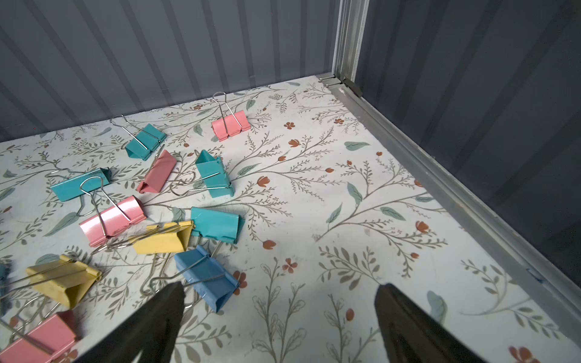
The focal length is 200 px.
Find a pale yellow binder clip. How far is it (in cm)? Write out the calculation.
Position in the image: (170, 240)
Endpoints: (129, 242), (190, 235)
Size in the image = sqrt((190 - 129)^2 + (242 - 235)^2) = 61 px
Actual size: about 5.5 cm
Distance from the camera = focal length * actual size / size in the image = 200 * 5.5 / 61 = 18.0 cm
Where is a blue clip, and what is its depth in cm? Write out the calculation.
Position in the image: (216, 289)
Endpoints: (179, 253), (228, 299)
Size in the image = sqrt((228 - 179)^2 + (299 - 253)^2) = 67 px
Actual size: about 5.3 cm
Distance from the camera = focal length * actual size / size in the image = 200 * 5.3 / 67 = 15.8 cm
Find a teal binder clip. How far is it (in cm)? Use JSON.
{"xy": [144, 144], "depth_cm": 28.1}
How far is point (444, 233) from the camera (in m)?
0.190
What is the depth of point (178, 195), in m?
0.237
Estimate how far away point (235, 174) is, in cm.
25.5
